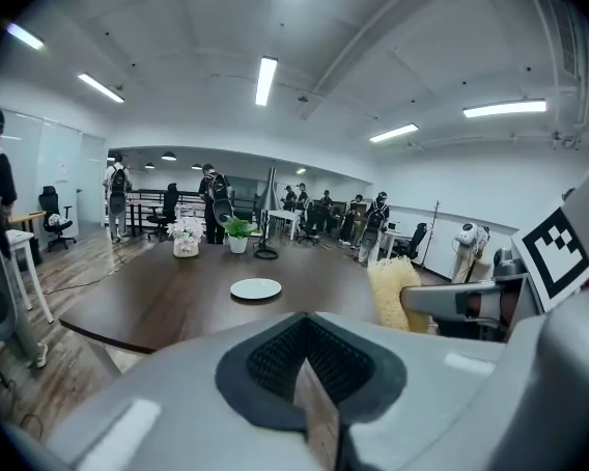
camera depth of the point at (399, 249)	3.15 meters
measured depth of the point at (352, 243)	4.37 meters
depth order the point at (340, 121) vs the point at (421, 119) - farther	the point at (340, 121)
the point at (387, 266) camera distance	0.16 meters
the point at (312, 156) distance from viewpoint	3.92 meters
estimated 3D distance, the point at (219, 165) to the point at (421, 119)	5.07 meters
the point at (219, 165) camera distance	3.98 meters
